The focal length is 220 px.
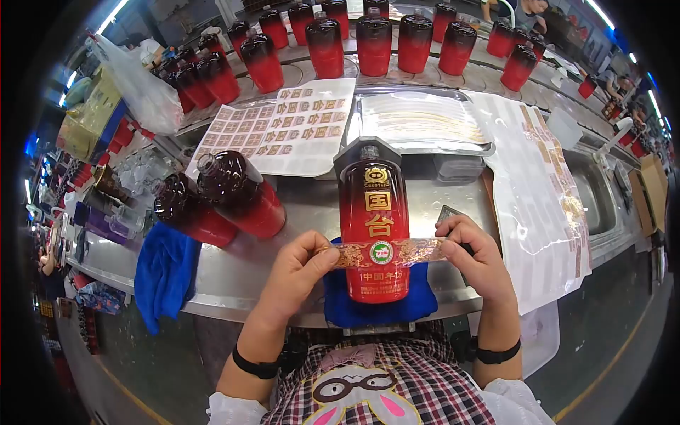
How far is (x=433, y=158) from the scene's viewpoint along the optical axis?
1.279 ft

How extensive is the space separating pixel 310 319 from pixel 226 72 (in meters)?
0.623

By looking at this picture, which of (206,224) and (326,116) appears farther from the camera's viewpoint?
(326,116)

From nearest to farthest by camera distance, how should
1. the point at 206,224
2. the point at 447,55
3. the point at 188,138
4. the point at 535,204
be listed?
the point at 206,224 → the point at 535,204 → the point at 447,55 → the point at 188,138

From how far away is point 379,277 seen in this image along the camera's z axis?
22.7cm

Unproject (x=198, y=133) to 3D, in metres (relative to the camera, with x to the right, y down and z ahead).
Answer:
(-0.425, -0.252, 0.460)

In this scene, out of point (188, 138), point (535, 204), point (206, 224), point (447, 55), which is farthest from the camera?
point (188, 138)

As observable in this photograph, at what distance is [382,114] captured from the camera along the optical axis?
0.387 meters

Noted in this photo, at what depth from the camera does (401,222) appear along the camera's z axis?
25.3 centimetres

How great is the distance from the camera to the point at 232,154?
9.48 inches

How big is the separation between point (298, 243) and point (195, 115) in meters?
0.583

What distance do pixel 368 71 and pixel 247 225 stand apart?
1.514 ft

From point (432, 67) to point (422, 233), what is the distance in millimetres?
493

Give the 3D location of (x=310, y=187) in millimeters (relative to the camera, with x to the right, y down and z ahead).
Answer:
(-74, -66, 389)

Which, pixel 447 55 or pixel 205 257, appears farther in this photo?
pixel 447 55

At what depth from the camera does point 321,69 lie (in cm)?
44.7

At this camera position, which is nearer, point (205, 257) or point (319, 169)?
point (319, 169)

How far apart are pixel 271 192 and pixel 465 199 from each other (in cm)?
34.1

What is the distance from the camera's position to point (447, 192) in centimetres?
37.5

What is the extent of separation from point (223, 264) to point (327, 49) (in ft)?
1.736

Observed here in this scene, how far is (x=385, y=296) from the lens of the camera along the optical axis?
0.246 m

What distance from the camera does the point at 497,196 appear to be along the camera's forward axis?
34.4 centimetres

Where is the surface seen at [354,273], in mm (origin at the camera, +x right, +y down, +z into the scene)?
(3, 56, 242)
